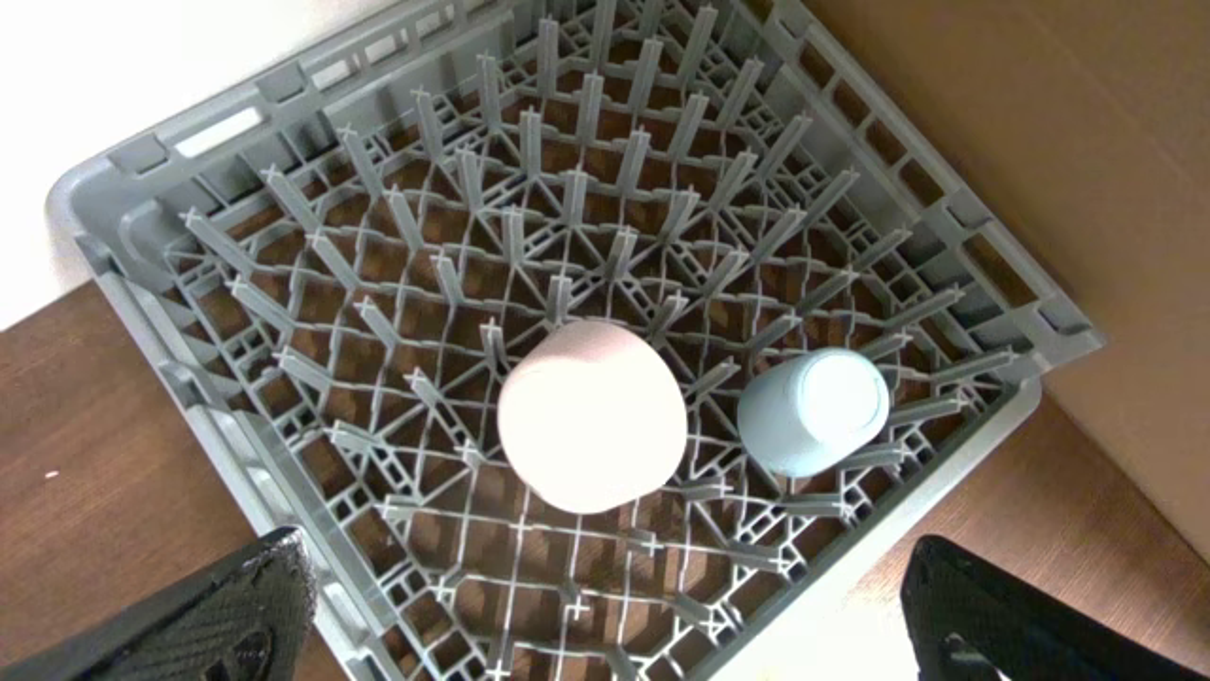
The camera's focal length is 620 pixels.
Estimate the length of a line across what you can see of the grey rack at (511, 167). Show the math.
Physical span ≈ 48.8 cm
Opposite edges: (249, 514), (886, 99)
Span in pixels = √((886 - 249)² + (514 - 99)²) = 760 px
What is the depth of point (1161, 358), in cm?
39.4
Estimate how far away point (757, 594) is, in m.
0.432
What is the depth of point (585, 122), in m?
0.478
